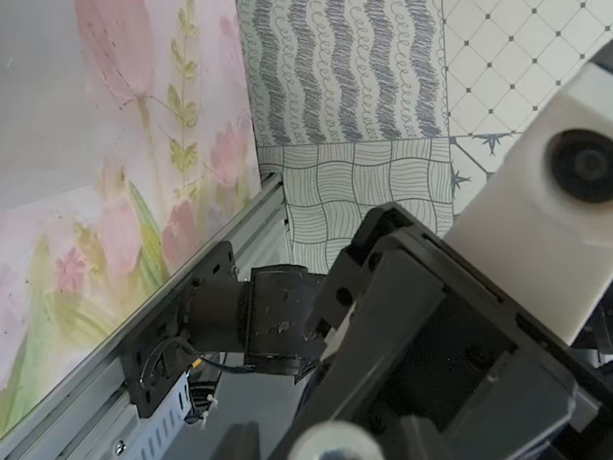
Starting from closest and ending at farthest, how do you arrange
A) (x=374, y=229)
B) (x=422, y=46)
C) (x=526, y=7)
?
(x=374, y=229), (x=526, y=7), (x=422, y=46)

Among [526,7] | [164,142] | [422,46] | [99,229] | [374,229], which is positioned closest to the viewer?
[374,229]

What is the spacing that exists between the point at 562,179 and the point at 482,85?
1.916 feet

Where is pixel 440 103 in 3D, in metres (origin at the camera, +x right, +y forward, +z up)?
(0.187, 0.683, 0.167)

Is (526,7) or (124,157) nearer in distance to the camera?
(124,157)

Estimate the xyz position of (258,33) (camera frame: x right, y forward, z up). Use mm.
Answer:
(-71, 723, 273)

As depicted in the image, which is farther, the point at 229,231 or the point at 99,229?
the point at 229,231

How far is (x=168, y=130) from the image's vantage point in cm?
49.5

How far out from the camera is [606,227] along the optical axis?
0.406ft

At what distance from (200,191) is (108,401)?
21.7 centimetres

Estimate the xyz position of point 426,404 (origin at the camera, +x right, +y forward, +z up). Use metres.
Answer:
(0.040, 0.174, -0.053)

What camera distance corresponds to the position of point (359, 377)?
0.451 ft

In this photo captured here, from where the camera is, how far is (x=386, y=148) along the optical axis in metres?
0.731

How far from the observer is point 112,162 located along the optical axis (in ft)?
1.381

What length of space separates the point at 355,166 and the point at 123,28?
408 mm

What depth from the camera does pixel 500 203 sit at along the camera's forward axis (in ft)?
0.527

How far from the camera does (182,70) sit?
51.8cm

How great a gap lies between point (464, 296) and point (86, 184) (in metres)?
0.320

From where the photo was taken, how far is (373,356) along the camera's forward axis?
5.56 inches

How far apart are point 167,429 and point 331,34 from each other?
0.498 m

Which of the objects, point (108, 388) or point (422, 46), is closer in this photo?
point (108, 388)

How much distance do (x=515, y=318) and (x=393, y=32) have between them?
1.891 ft

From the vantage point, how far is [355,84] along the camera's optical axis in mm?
709
